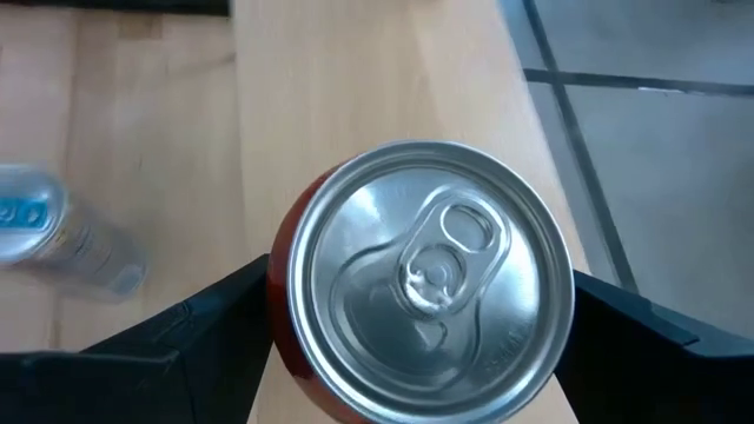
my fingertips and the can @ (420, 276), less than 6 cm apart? yes
